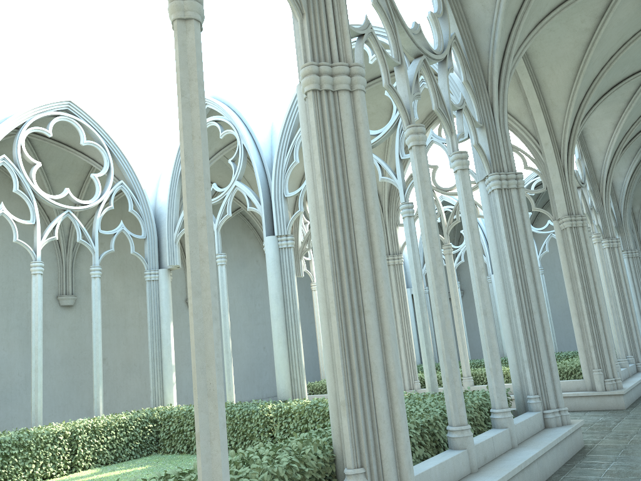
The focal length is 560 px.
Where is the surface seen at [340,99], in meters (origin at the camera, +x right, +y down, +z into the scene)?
(0.17, -1.20, 4.72)

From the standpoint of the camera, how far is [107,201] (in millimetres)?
16622

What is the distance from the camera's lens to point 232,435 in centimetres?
993

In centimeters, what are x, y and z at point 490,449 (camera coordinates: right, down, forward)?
(183, 225, 597)

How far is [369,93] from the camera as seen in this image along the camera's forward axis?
13.4m

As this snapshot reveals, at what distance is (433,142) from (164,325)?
755cm

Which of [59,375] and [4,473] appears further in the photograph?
[59,375]

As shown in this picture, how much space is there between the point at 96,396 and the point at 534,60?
38.1 ft

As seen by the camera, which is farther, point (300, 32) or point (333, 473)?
point (300, 32)

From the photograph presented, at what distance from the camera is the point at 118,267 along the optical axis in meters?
17.4

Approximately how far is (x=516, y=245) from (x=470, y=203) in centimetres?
153

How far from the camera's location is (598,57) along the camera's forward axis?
11.8 metres

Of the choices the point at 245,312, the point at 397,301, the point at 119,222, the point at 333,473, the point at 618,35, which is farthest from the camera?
the point at 245,312

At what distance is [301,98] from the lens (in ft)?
16.4

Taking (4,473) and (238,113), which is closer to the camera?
(4,473)

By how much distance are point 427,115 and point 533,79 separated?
3.15m

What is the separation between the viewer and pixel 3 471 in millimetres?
8812

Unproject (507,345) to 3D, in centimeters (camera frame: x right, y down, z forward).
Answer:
(278, 156, 824)

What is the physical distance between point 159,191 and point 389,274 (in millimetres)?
6388

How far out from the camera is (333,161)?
4.59m

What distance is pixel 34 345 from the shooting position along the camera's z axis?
35.2 feet

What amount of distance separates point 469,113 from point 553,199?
209 inches

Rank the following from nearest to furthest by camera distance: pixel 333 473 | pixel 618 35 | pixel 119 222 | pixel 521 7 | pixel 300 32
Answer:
pixel 333 473, pixel 300 32, pixel 521 7, pixel 618 35, pixel 119 222
